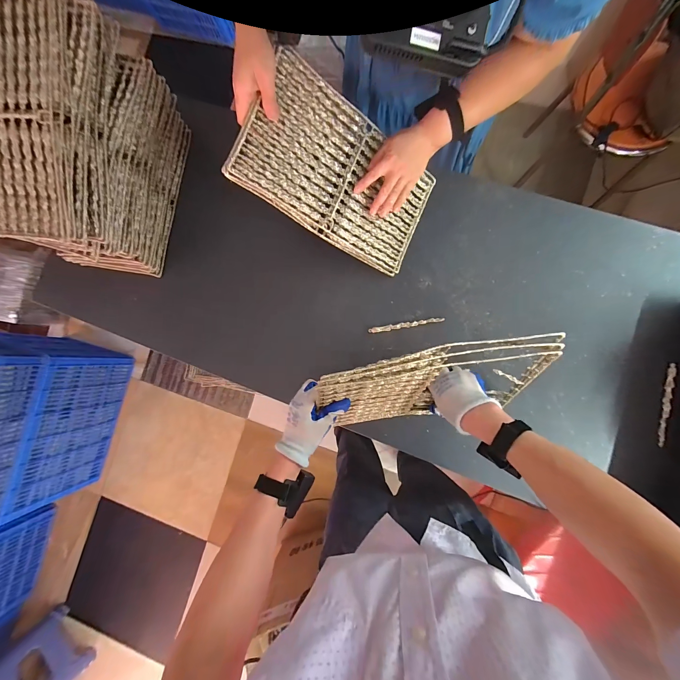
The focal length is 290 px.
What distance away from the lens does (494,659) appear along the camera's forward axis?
204 millimetres

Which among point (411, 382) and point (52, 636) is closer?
point (411, 382)

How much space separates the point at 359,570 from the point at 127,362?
1.51 m

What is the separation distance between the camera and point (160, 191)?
642mm

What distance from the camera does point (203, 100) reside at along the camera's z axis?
4.098ft

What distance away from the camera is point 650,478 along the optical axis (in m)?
0.53

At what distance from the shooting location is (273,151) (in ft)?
1.54

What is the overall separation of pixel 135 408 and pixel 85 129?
132.0cm

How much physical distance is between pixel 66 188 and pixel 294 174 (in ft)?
1.21

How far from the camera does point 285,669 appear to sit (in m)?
0.21

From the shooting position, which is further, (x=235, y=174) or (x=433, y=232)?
(x=433, y=232)

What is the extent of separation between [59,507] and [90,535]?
20.2 centimetres

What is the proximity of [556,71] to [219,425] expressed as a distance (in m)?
2.25

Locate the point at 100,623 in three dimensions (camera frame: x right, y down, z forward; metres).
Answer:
(-1.132, 1.341, 1.363)

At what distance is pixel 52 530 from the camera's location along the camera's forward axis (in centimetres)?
140.6

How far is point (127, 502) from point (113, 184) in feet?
4.58

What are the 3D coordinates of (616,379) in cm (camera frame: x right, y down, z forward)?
(54.4, 7.9, 56.8)

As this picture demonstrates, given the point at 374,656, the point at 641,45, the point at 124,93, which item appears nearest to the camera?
the point at 374,656

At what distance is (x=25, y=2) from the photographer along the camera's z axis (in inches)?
16.14

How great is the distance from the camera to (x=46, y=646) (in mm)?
1283

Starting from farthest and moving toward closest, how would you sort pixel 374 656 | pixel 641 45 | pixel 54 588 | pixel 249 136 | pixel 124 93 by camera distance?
pixel 54 588, pixel 641 45, pixel 124 93, pixel 249 136, pixel 374 656

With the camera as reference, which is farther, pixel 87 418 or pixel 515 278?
pixel 87 418

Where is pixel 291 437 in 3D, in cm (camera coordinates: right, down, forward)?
(-7.5, 15.2, 44.7)
